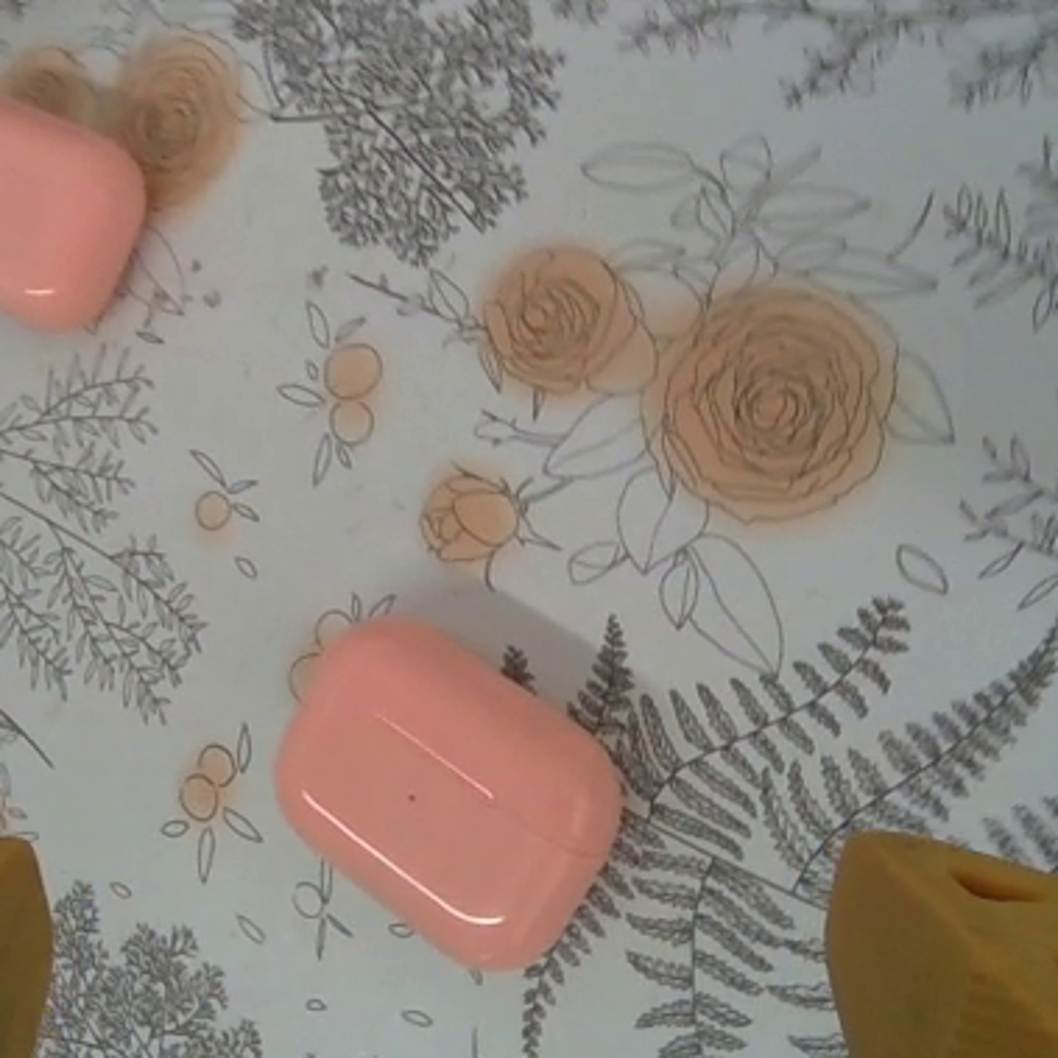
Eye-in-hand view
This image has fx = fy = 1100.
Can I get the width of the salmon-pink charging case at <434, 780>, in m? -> 0.057 m
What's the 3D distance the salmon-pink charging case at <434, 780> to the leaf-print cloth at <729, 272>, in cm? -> 9.9 cm
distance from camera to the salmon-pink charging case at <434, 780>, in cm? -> 17.9 cm
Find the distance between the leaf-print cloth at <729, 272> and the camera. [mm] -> 188 mm
